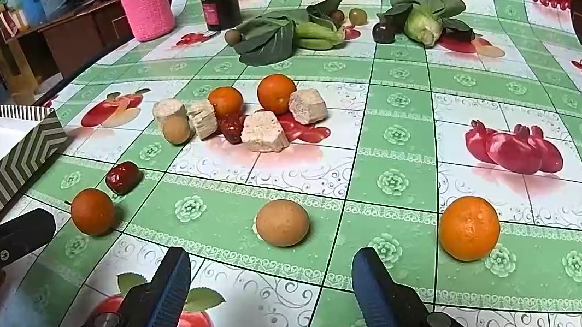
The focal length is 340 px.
Would shifting the round brown fruit near [93, 214] a little to the right in the picture bring it closer to the brown egg-like fruit near [282, 221] there?
[A] yes [B] no
[A]
Moving the center of a region of interest from the brown egg-like fruit near [282, 221] over to the round brown fruit near [93, 214], is the horizontal move to the right or left?
[A] left [B] right
[A]
